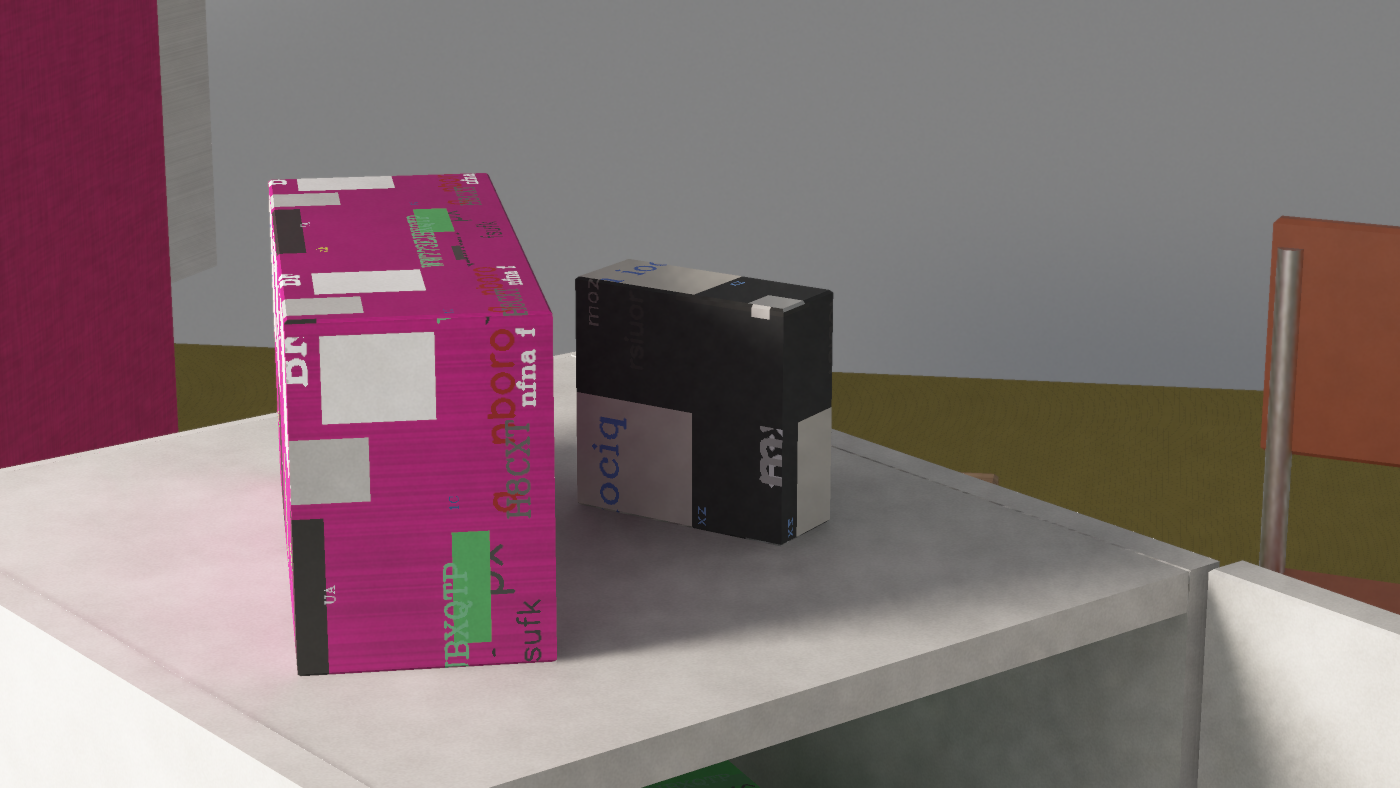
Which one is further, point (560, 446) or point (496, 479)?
point (560, 446)

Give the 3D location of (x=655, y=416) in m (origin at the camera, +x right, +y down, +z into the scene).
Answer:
(-0.013, 0.007, 0.861)

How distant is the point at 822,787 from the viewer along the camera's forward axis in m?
0.978

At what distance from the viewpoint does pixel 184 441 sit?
0.947m

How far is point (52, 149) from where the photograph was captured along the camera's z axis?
7.581 ft

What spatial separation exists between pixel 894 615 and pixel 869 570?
0.037 metres

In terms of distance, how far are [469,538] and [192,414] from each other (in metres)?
4.698

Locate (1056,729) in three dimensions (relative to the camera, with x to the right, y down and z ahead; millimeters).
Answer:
(108, 101, 883)

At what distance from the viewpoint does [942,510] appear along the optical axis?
88.1 cm

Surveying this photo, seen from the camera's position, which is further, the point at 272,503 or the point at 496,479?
the point at 272,503

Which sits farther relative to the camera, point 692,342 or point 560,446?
point 560,446

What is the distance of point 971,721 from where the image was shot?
0.913 metres

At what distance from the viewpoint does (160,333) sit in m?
2.585

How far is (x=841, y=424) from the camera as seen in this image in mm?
5309

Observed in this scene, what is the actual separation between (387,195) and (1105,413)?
459.4cm

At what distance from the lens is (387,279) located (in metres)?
0.765

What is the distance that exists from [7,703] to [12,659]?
1.5cm
